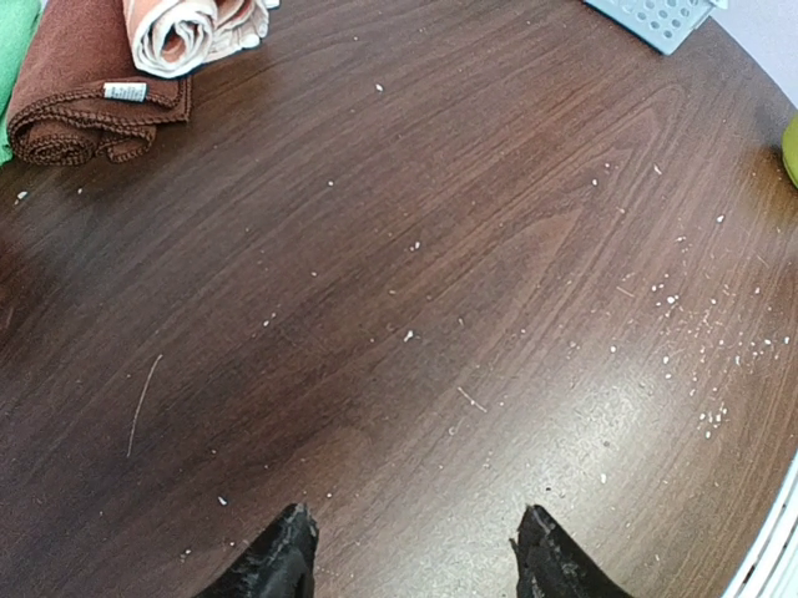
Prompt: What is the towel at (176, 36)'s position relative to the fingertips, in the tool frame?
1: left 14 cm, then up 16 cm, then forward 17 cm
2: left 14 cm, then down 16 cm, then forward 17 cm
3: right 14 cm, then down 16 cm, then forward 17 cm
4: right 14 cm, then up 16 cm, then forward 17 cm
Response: 1

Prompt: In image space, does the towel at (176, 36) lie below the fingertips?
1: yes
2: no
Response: 2

